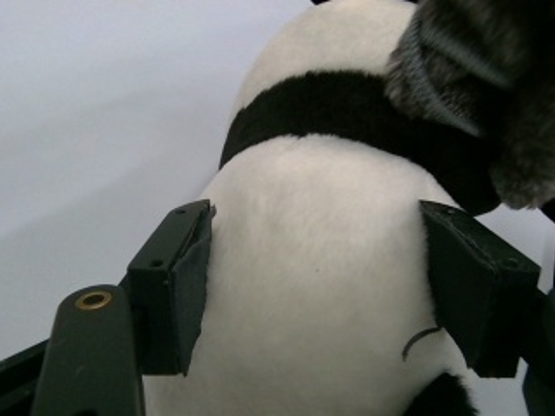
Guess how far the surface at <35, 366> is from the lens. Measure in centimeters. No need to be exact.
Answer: Estimated at 7 cm.
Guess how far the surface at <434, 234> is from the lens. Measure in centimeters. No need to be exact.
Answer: Estimated at 9 cm.
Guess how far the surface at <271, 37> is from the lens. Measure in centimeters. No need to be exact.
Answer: Estimated at 41 cm.
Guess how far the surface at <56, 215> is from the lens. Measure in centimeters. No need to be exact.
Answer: Estimated at 19 cm.
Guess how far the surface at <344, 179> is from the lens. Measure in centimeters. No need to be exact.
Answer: Estimated at 12 cm.
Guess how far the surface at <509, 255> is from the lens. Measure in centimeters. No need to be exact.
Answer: Estimated at 7 cm.
